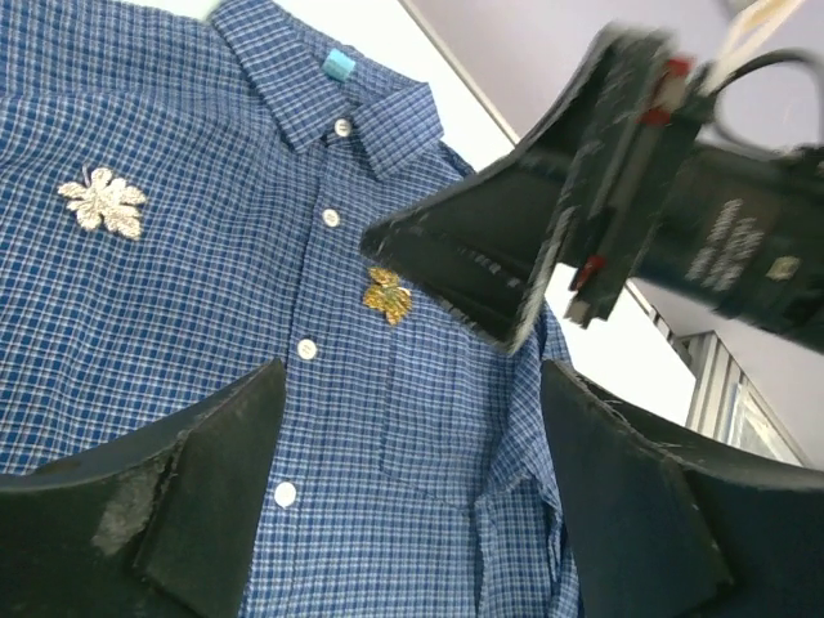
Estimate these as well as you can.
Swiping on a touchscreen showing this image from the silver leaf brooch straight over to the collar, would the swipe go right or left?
Right.

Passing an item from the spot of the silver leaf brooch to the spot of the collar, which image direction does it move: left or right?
Right.

